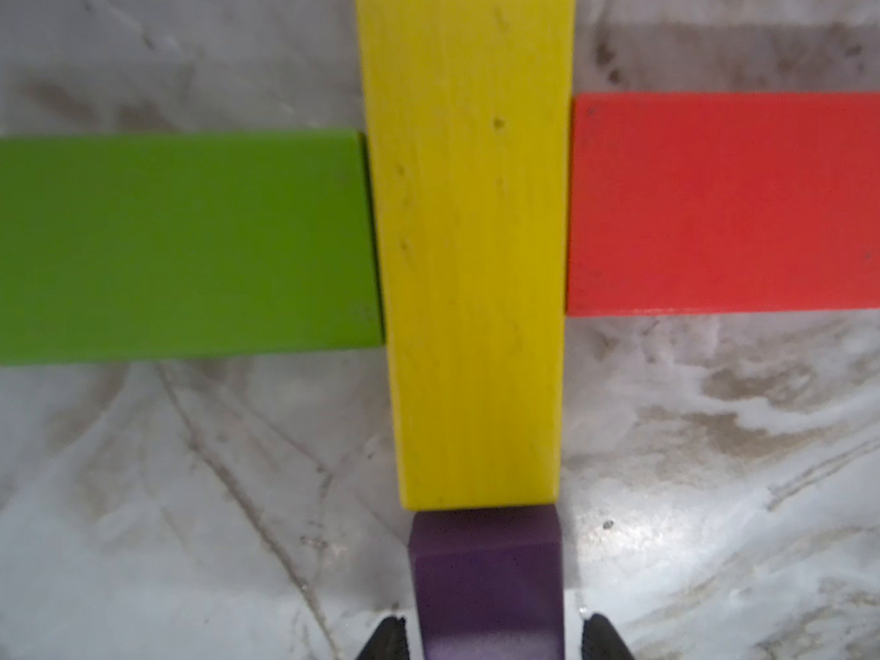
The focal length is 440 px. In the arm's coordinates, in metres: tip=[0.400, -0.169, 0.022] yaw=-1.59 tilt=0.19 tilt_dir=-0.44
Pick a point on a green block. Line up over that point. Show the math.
Green block: pixel (149, 245)
Spot straight below the gripper: (497, 636)
Offset right in the picture ~ -0.049 m
Offset up in the picture ~ 0.076 m
Picture right, in the arm's axes = (cos(yaw), sin(yaw)) = (cos(-1.59), sin(-1.59)) = (-0.019, -1.000)
Picture up, in the arm's axes = (-sin(yaw), cos(yaw)) = (1.000, -0.019)
Move = offset right * picture right + offset up * picture up = -0.049 * (-0.019, -1.000) + 0.076 * (1.000, -0.019) = (0.077, 0.048) m
New position = tip + move = (0.400, -0.169) + (0.077, 0.048) = (0.477, -0.121) m
Distance to move = sqrt(0.077**2 + 0.048**2) = 0.091 m
Already lined up (within 0.02 m)? 0.091 >= 0.02, so no
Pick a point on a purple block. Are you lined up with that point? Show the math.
Purple block: pixel (489, 592)
Spot straight below the gripper: (497, 636)
Offset right in the picture ~ -0.001 m
Offset up in the picture ~ 0.017 m
Picture right, in the arm's axes = (cos(yaw), sin(yaw)) = (cos(-1.59), sin(-1.59)) = (-0.019, -1.000)
Picture up, in the arm's axes = (-sin(yaw), cos(yaw)) = (1.000, -0.019)
Move = offset right * picture right + offset up * picture up = -0.001 * (-0.019, -1.000) + 0.017 * (1.000, -0.019) = (0.017, 0.001) m
New position = tip + move = (0.400, -0.169) + (0.017, 0.001) = (0.417, -0.168) m
Distance to move = sqrt(0.017**2 + 0.001**2) = 0.017 m
Lined up (within 0.02 m)? 0.017 < 0.02, so yes
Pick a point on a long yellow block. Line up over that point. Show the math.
Long yellow block: pixel (469, 252)
Spot straight below the gripper: (497, 636)
Offset right in the picture ~ -0.003 m
Offset up in the picture ~ 0.075 m
Picture right, in the arm's axes = (cos(yaw), sin(yaw)) = (cos(-1.59), sin(-1.59)) = (-0.019, -1.000)
Picture up, in the arm's axes = (-sin(yaw), cos(yaw)) = (1.000, -0.019)
Move = offset right * picture right + offset up * picture up = -0.003 * (-0.019, -1.000) + 0.075 * (1.000, -0.019) = (0.075, 0.002) m
New position = tip + move = (0.400, -0.169) + (0.075, 0.002) = (0.475, -0.167) m
Distance to move = sqrt(0.075**2 + 0.002**2) = 0.075 m
Already lined up (within 0.02 m)? 0.075 >= 0.02, so no
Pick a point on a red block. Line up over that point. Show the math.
Red block: pixel (760, 205)
Spot straight below the gripper: (497, 636)
Offset right in the picture ~ 0.039 m
Offset up in the picture ~ 0.081 m
Picture right, in the arm's axes = (cos(yaw), sin(yaw)) = (cos(-1.59), sin(-1.59)) = (-0.019, -1.000)
Picture up, in the arm's axes = (-sin(yaw), cos(yaw)) = (1.000, -0.019)
Move = offset right * picture right + offset up * picture up = 0.039 * (-0.019, -1.000) + 0.081 * (1.000, -0.019) = (0.080, -0.041) m
New position = tip + move = (0.400, -0.169) + (0.080, -0.041) = (0.480, -0.210) m
Distance to move = sqrt(0.080**2 + (-0.041)**2) = 0.090 m
Already lined up (within 0.02 m)? 0.090 >= 0.02, so no
